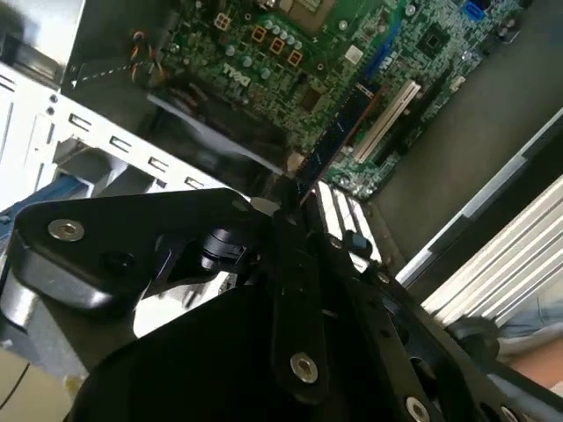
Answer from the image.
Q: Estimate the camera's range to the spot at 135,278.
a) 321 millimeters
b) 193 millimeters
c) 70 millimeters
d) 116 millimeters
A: c)
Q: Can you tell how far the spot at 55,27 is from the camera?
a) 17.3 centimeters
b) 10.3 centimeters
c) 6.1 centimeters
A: a)
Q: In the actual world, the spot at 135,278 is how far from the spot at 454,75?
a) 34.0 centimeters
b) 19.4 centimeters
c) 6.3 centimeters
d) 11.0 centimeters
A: a)
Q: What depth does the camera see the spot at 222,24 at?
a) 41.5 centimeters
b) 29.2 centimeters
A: b)
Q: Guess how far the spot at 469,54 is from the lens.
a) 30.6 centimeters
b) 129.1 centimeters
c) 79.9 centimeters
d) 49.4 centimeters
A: a)
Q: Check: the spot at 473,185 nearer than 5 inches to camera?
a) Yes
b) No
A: b)
